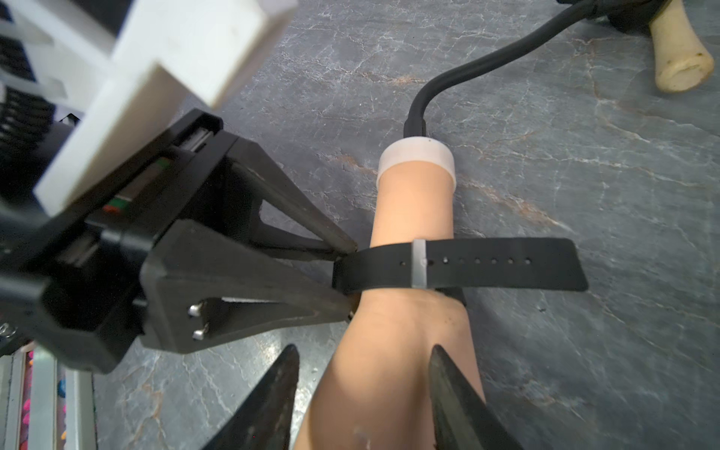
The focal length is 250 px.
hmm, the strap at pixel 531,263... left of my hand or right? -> right
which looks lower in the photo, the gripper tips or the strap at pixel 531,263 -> the gripper tips
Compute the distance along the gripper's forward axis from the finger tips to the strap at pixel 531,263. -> 0.7 inches
